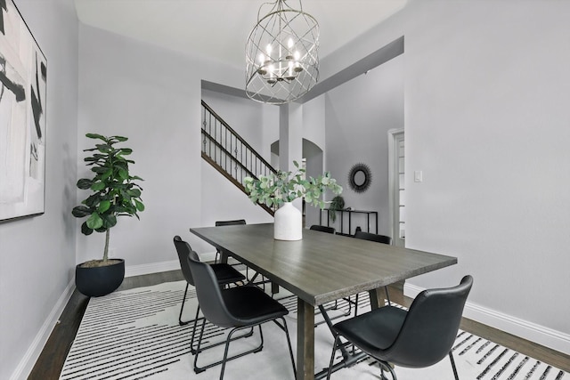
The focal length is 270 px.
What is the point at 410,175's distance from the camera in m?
3.02

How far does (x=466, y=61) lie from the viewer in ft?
8.26

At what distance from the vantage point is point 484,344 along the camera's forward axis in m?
1.99

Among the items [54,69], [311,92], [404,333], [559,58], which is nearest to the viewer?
[404,333]

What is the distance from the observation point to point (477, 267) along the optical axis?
7.92ft

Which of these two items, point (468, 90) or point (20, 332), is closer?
point (20, 332)

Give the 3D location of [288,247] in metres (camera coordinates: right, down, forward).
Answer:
(0.02, 0.40, 1.86)

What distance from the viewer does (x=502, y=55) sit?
228 cm

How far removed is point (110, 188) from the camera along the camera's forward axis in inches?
113

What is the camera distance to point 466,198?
98.5 inches

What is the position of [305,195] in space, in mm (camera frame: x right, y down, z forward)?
(149, 40, 2020)

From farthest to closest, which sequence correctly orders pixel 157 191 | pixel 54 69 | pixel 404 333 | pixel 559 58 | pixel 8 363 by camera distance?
pixel 157 191
pixel 54 69
pixel 559 58
pixel 8 363
pixel 404 333

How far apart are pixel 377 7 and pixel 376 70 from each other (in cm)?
292

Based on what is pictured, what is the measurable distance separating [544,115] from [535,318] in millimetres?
1538

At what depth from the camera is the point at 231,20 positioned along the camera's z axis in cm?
334

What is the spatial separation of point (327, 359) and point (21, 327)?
1876 mm

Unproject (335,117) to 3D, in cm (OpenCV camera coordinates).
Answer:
(127, -185, 686)

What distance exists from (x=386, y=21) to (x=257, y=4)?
155 centimetres

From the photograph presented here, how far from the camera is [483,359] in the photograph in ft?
5.89

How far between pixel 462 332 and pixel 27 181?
3.26m

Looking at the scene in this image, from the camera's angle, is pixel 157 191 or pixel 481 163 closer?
pixel 481 163

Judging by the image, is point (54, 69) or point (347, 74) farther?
point (347, 74)

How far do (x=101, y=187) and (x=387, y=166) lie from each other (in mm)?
4803
